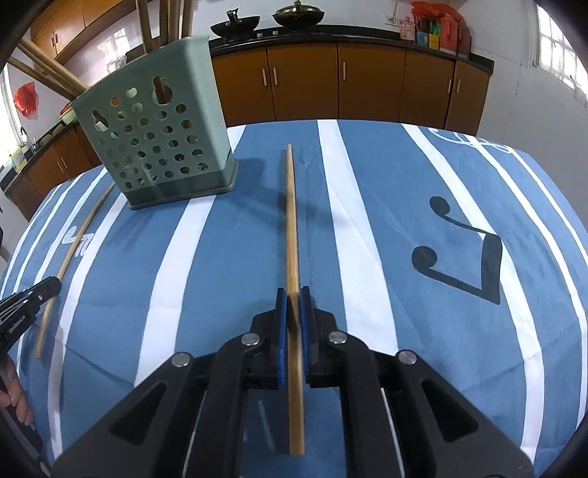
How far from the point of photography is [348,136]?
0.844 feet

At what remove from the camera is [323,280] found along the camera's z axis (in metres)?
0.138

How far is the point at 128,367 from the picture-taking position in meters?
0.103

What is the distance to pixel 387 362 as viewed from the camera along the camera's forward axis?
6.7 cm

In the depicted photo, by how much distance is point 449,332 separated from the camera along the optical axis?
0.345ft

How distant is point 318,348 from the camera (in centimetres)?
7.6

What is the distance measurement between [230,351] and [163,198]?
0.190 meters

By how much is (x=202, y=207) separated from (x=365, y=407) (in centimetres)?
19.3

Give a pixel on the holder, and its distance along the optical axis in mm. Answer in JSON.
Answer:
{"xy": [157, 139], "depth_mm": 150}

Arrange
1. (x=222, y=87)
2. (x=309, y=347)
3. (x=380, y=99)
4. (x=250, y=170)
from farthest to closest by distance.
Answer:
(x=380, y=99) → (x=222, y=87) → (x=250, y=170) → (x=309, y=347)

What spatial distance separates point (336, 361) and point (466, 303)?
0.110m

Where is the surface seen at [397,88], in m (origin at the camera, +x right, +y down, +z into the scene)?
(0.627, -0.911, 1.024)

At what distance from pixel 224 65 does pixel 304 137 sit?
3.642 ft

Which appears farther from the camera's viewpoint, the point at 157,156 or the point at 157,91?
the point at 157,156

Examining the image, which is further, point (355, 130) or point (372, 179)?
point (355, 130)

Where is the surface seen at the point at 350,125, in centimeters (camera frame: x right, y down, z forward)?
(8.0, -15.8, 27.8)

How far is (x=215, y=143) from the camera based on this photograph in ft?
0.549

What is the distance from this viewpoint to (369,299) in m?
0.127
